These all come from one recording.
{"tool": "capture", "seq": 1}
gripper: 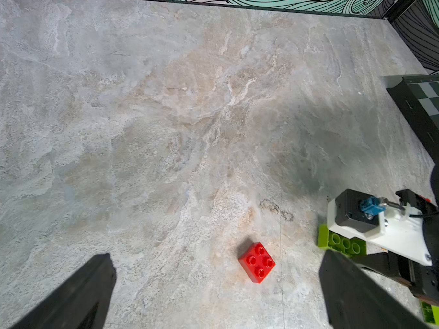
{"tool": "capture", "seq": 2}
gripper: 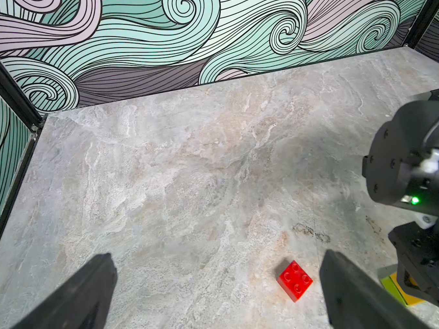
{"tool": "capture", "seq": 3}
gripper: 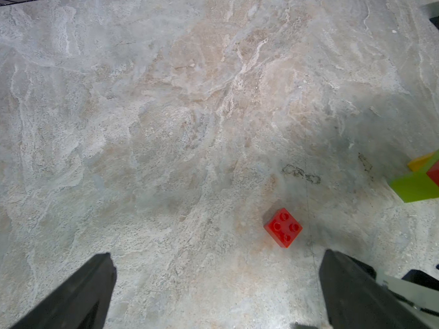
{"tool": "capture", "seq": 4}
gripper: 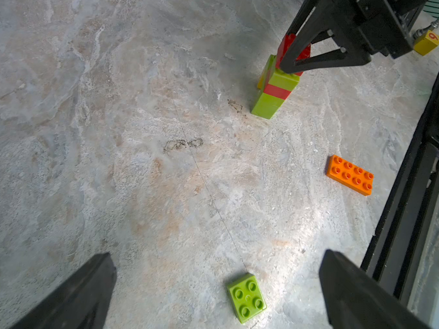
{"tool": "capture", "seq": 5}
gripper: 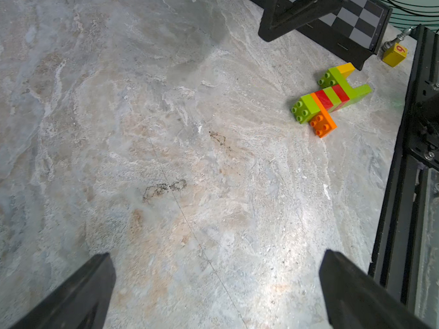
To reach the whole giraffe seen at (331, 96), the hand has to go right.
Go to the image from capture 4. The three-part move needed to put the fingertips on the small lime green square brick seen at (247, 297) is 3.5 cm to the right, 17.2 cm down and 8.1 cm forward.
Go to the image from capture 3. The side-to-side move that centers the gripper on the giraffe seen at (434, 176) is 25.8 cm to the right.
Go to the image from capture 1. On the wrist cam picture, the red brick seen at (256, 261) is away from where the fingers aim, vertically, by 16.1 cm down.
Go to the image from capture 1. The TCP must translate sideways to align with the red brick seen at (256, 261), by 5.0 cm to the right.
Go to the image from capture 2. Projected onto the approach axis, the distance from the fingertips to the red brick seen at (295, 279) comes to 11.6 cm.
